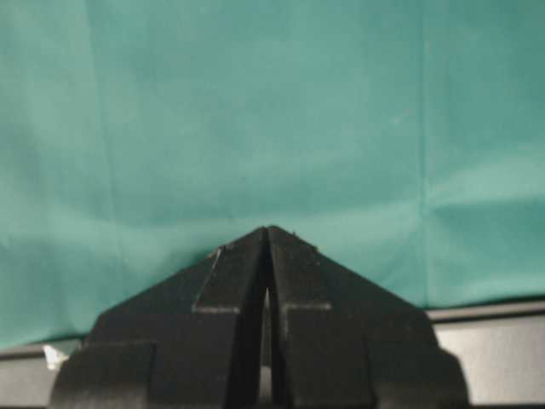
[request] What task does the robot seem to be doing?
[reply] Possibly handling or folding a cloth
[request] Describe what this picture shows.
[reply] A dark two-fingered gripper points toward a creased teal cloth lying flat, with a strip of grey surface showing along the bottom.
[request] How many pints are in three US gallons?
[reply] 24 pints
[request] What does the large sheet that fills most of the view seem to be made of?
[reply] It seems to be made of fabric.
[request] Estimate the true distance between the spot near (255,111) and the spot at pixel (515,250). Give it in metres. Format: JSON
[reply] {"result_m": 0.23}
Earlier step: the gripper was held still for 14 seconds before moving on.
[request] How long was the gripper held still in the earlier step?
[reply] It was held still for 14 seconds.
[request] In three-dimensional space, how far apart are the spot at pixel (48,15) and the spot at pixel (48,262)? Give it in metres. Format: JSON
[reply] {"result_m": 0.18}
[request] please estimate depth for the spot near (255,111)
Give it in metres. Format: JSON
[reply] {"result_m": 0.40}
